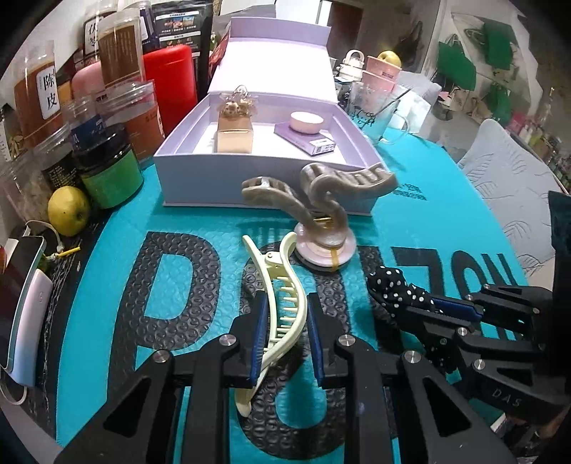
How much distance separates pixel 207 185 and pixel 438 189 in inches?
14.04

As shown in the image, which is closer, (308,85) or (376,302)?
(376,302)

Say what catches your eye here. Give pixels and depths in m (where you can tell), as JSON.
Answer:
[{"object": "teal mat", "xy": [118, 250], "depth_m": 0.159}, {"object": "open lilac box", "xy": [200, 178], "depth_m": 0.180}, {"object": "round pink compact", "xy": [327, 250], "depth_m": 0.176}, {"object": "bow", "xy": [237, 108], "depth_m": 0.250}, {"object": "red canister", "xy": [171, 79], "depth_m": 0.217}, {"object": "green apple", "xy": [68, 211]}]

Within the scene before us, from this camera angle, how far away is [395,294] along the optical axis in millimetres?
129

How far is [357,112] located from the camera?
11.58 inches

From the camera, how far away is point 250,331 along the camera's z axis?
0.286 feet

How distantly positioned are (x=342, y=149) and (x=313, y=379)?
29.6 centimetres

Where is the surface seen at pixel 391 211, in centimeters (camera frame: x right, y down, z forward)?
(12.9, -3.7, 24.0)

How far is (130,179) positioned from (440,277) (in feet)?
1.15

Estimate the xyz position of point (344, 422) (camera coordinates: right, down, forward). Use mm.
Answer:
(39, 118, 103)

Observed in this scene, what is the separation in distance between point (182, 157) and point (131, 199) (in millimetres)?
97

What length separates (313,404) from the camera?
0.363 ft

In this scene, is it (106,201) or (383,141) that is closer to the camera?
(106,201)

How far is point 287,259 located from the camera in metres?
0.13

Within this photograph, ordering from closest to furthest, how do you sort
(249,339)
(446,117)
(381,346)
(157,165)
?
(249,339)
(381,346)
(157,165)
(446,117)

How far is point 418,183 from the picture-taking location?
0.30 metres

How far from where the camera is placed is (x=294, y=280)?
0.12m

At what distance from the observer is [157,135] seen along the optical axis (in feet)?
0.75
